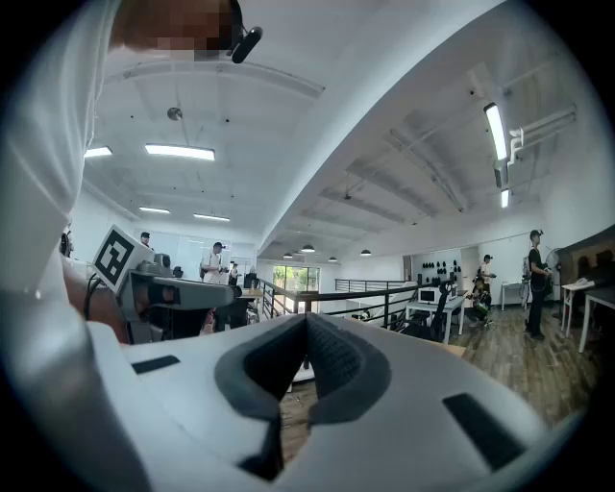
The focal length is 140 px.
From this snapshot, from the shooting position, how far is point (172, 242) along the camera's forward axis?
4.395m

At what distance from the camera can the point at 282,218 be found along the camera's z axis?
237.1 centimetres

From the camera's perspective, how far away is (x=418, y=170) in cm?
267.2

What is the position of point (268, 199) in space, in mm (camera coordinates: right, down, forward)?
(-1277, -1453, 4632)

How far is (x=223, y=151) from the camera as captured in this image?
8.247ft

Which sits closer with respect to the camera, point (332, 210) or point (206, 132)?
point (206, 132)

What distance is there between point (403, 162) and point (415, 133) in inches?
35.58

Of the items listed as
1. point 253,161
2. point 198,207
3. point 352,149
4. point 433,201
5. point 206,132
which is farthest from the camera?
point 198,207

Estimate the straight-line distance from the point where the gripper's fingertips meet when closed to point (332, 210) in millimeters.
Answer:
5435

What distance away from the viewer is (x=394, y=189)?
3.476 m

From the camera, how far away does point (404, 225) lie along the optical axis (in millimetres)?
5926

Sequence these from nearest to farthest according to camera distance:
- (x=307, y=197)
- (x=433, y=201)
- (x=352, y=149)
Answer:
(x=352, y=149)
(x=307, y=197)
(x=433, y=201)

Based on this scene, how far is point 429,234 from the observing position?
16.469 feet

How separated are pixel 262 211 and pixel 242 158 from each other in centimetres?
282.7

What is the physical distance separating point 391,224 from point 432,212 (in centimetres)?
190.8

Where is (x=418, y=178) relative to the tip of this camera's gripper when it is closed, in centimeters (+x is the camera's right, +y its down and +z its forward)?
(280.5, -168.0, 282.6)

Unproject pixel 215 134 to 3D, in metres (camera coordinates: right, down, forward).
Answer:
(-1.700, -2.034, 2.057)

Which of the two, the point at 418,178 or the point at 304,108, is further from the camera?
the point at 418,178

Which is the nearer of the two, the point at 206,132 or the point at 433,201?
the point at 206,132

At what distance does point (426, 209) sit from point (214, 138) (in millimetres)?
6490

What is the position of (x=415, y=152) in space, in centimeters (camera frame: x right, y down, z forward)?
(197.4, -165.0, 201.1)

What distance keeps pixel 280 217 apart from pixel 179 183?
377.7cm

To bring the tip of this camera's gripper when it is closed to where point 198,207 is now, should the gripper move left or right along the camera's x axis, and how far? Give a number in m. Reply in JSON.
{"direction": "left", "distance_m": 4.318}

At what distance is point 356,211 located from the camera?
530.4 centimetres

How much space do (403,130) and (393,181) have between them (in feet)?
5.638

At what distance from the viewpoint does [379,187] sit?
147.83 inches
